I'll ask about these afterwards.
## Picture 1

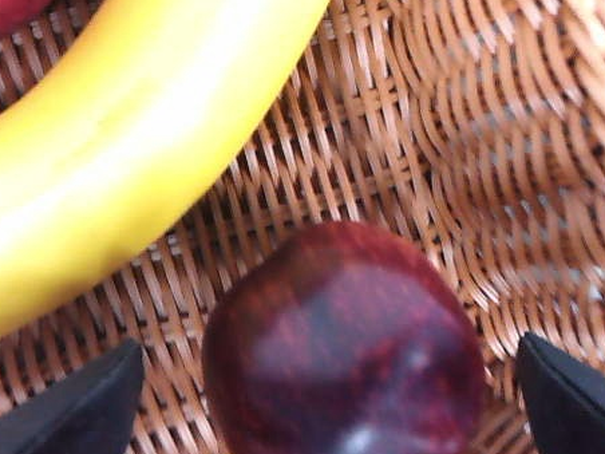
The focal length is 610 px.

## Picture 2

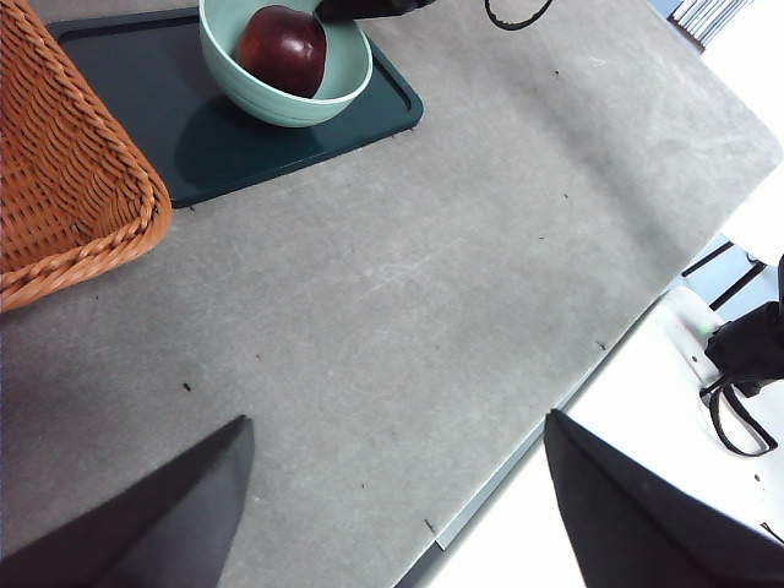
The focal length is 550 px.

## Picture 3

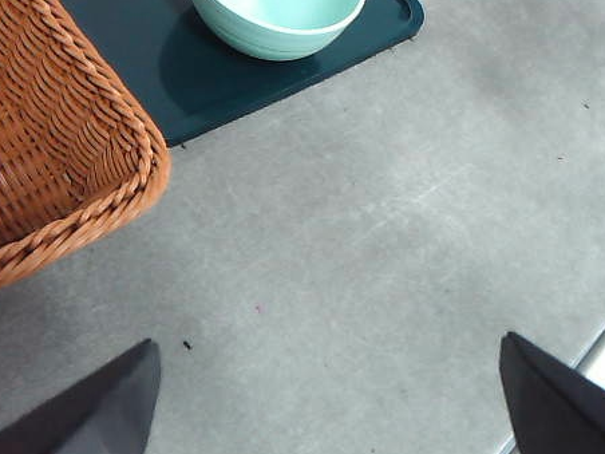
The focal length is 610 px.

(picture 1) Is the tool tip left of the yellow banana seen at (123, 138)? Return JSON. {"result": false}
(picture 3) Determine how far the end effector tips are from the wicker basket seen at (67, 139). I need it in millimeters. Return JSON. {"result_mm": 252}
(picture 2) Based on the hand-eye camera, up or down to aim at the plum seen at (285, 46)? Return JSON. {"result": "up"}
